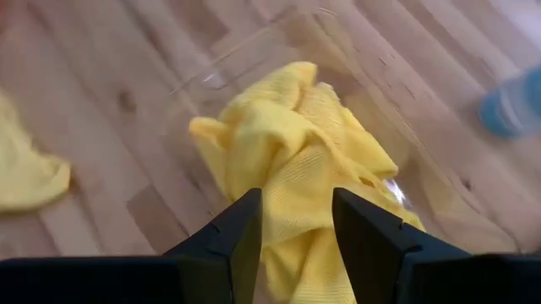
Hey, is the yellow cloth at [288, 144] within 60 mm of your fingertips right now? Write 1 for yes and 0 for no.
0
